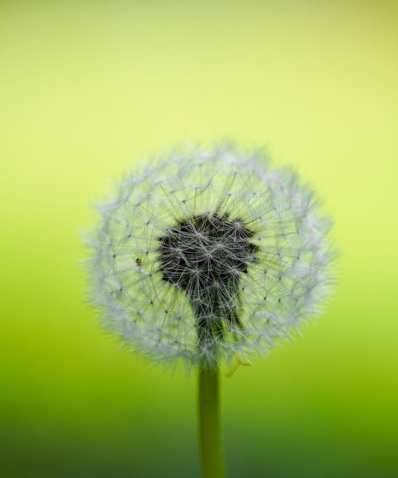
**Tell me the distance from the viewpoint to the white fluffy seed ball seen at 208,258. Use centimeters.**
12.7 cm

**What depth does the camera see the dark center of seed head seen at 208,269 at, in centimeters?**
12.7 cm

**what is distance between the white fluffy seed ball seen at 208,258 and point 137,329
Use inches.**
0.7 in

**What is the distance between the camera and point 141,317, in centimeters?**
13.2 cm

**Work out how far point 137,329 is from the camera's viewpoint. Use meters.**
0.131 m

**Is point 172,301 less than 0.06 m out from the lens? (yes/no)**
no

